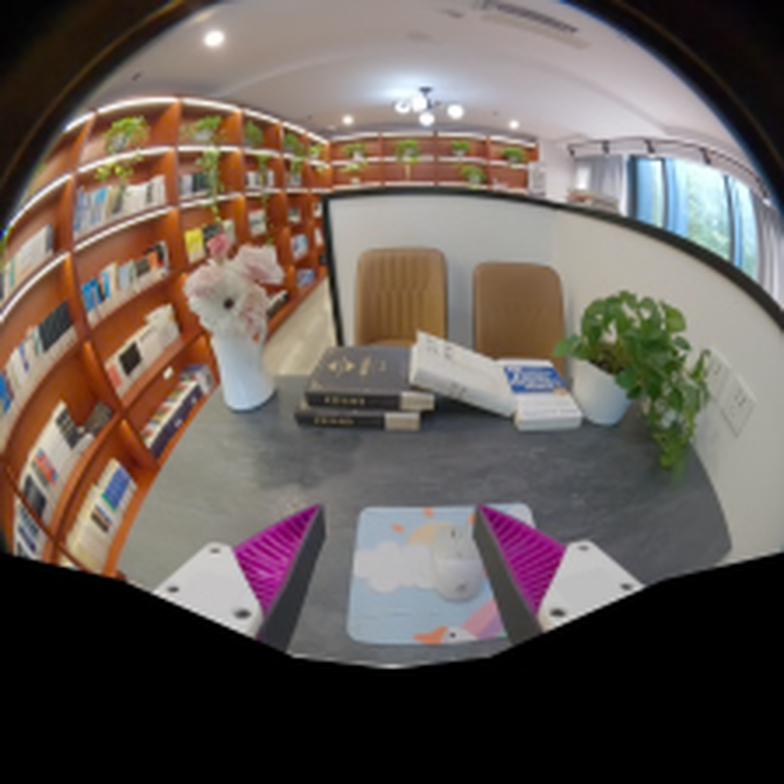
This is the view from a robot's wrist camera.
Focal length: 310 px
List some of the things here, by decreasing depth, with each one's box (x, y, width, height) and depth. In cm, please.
- green potted plant: [458, 164, 28, 22], 357.1 cm
- green potted plant: [343, 140, 25, 21], 350.2 cm
- green potted plant: [396, 140, 24, 38], 350.0 cm
- green potted plant: [500, 147, 25, 17], 326.7 cm
- brown leather chair: [354, 248, 94, 98], 135.5 cm
- brown leather chair: [472, 262, 95, 112], 108.5 cm
- white flower vase: [210, 336, 66, 74], 59.2 cm
- black hardcover book: [304, 346, 130, 67], 59.2 cm
- white book: [497, 360, 84, 70], 56.9 cm
- black hardcover book: [294, 402, 126, 28], 56.5 cm
- white book: [410, 332, 104, 84], 55.2 cm
- white flower vase: [570, 360, 60, 67], 50.5 cm
- pink artificial flower: [206, 234, 25, 25], 40.6 cm
- white computer mouse: [430, 525, 53, 77], 31.8 cm
- light blue mouse pad: [346, 504, 190, 140], 31.0 cm

